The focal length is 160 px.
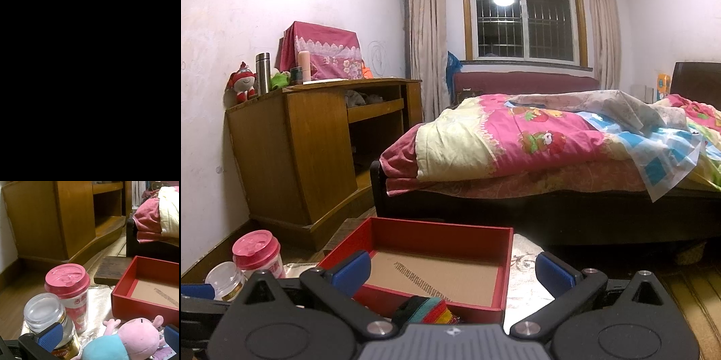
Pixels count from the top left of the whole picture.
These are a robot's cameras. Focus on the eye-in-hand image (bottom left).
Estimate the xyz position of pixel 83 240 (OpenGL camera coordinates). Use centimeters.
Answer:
(-3.7, 19.0, -97.7)

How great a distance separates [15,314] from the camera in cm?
76.0

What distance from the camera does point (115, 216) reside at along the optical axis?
1.59 meters

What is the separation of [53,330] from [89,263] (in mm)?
962

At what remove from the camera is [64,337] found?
0.22m

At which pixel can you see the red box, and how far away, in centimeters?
(174,315), 26.2 centimeters

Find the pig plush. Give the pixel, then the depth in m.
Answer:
[123, 345], 0.213 m

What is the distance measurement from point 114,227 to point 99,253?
287 mm

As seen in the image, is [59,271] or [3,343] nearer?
[3,343]

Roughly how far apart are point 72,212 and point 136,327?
0.73 metres

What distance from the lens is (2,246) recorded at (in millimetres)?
934

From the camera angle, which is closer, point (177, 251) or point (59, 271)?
point (59, 271)

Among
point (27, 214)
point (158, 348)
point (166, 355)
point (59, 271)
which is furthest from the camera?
point (27, 214)

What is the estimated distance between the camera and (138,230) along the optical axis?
21.42 inches

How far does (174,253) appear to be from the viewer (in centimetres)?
52.1

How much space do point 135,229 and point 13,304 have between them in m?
0.75

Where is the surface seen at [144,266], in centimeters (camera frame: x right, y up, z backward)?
(15.9, 1.2, -44.0)

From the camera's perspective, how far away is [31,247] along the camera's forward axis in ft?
3.14

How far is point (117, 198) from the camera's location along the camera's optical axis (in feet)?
4.77

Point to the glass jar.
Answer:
(47, 315)
